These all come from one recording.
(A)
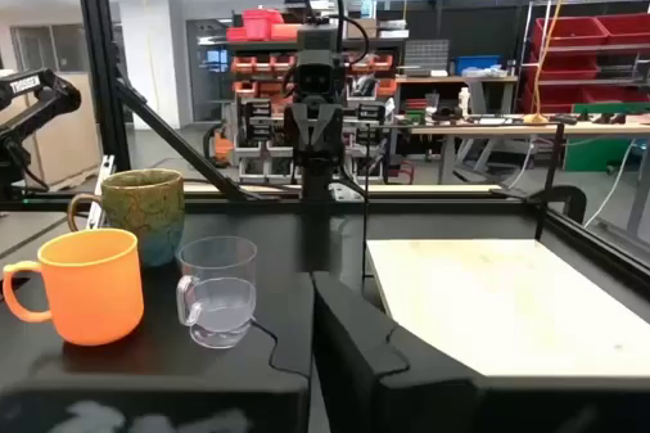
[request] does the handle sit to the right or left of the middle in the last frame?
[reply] Left.
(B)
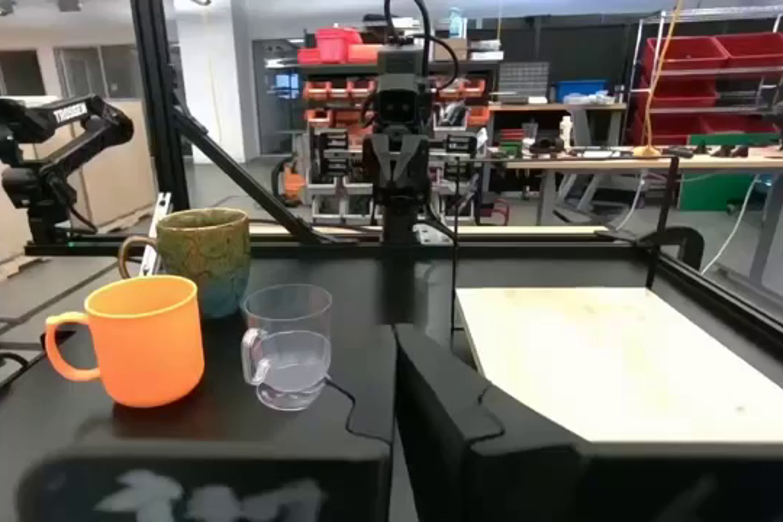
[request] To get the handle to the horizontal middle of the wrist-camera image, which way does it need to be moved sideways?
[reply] Right.
